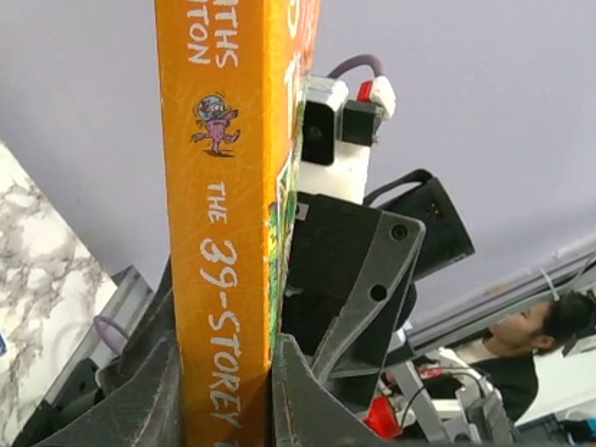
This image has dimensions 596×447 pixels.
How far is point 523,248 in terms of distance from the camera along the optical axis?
0.793 meters

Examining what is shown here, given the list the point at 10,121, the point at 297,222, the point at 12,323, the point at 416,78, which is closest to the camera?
the point at 297,222

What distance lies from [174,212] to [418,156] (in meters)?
0.670

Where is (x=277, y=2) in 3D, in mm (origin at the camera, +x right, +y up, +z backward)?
(-3, 34, -89)

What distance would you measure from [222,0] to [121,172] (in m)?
0.725

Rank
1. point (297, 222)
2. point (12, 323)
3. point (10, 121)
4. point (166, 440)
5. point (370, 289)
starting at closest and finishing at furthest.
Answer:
point (166, 440) < point (370, 289) < point (297, 222) < point (12, 323) < point (10, 121)

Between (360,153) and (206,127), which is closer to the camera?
(206,127)

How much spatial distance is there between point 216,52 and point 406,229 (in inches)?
7.78

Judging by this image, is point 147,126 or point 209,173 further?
point 147,126

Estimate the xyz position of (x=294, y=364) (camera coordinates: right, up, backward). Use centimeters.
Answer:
(-0.1, -2.9, -11.5)

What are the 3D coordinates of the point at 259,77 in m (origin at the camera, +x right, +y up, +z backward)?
(-0.006, 0.023, -0.091)

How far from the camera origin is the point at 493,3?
2.176 ft

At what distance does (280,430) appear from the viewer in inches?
3.26

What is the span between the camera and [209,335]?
111 mm

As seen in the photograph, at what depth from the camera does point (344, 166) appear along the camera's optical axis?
309mm

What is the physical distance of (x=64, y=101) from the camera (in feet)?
2.415

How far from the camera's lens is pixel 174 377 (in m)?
0.107

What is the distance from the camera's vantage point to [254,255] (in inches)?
3.97

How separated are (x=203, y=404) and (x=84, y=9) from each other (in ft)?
2.262

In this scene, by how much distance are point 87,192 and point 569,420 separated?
8.413 ft

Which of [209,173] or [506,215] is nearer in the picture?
[209,173]

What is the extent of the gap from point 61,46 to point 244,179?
71.0 cm

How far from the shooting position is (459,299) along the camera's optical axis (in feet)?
2.710
